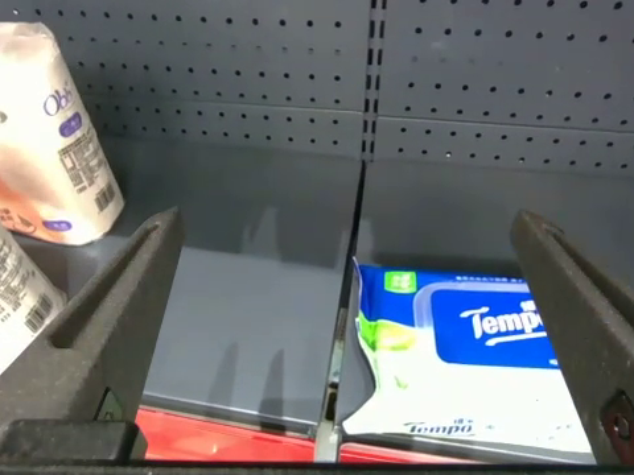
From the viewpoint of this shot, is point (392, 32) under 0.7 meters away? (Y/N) Y.
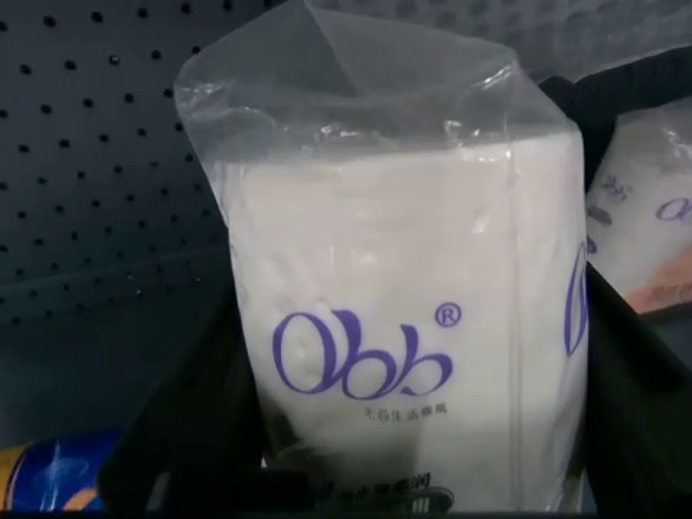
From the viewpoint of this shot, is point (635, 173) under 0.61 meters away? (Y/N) Y.
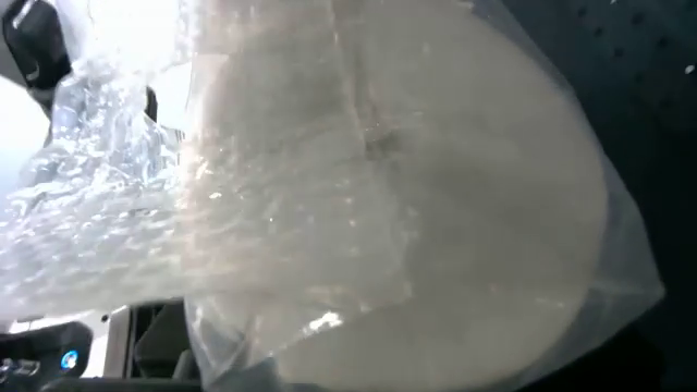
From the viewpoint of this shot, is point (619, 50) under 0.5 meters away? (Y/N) Y.
